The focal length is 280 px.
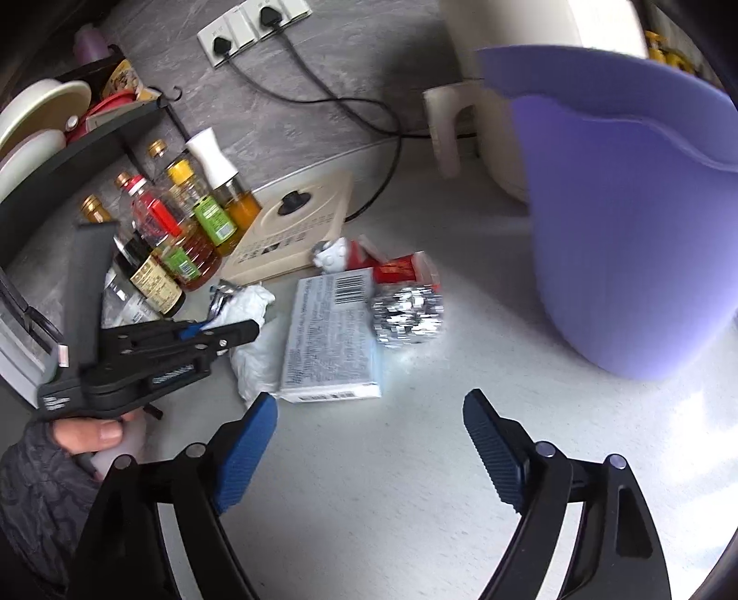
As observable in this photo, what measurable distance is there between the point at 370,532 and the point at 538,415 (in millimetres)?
116

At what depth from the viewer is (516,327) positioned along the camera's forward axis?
6.85 inches

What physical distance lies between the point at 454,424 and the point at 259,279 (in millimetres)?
261

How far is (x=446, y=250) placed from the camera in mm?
246

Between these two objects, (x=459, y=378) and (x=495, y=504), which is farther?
(x=459, y=378)

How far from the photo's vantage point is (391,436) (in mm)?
160

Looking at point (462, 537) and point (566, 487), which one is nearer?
point (566, 487)

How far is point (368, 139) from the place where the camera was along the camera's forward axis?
0.39 m

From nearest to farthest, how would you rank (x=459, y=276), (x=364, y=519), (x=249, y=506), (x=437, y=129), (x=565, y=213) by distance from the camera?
1. (x=565, y=213)
2. (x=364, y=519)
3. (x=249, y=506)
4. (x=459, y=276)
5. (x=437, y=129)

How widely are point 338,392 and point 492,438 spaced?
10.6 centimetres

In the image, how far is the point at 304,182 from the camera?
437 millimetres

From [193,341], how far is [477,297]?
7.74 inches

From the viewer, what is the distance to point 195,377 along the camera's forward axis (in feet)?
0.45

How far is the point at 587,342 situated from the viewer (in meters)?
0.12

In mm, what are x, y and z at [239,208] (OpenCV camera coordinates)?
(-219, -181, 417)

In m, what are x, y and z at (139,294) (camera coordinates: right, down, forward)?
(-0.385, -0.037, 0.357)

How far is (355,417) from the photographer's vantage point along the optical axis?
0.18 m

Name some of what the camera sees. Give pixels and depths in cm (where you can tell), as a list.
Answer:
- box [332, 336]: 18.9 cm
- purple bin [632, 230]
